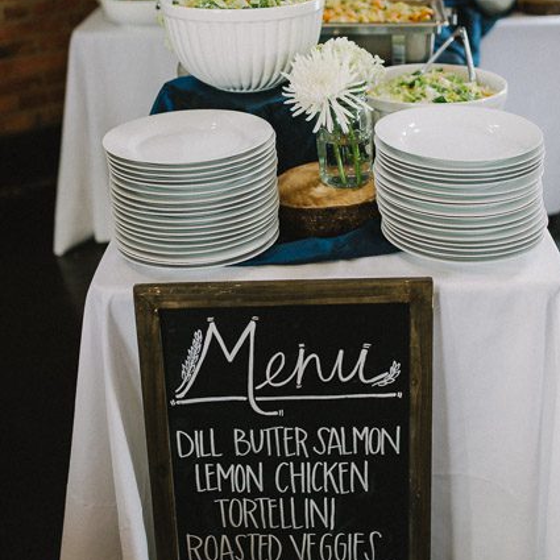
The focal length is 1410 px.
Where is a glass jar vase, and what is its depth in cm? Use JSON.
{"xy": [347, 152], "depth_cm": 223.6}
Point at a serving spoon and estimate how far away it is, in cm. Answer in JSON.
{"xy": [448, 42], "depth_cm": 239.3}
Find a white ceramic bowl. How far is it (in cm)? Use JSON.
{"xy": [243, 40], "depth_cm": 231.8}
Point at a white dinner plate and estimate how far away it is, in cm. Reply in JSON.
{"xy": [189, 136], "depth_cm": 217.3}
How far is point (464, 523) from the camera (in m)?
2.183
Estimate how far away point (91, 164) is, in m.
3.660
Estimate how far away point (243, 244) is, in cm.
208.7
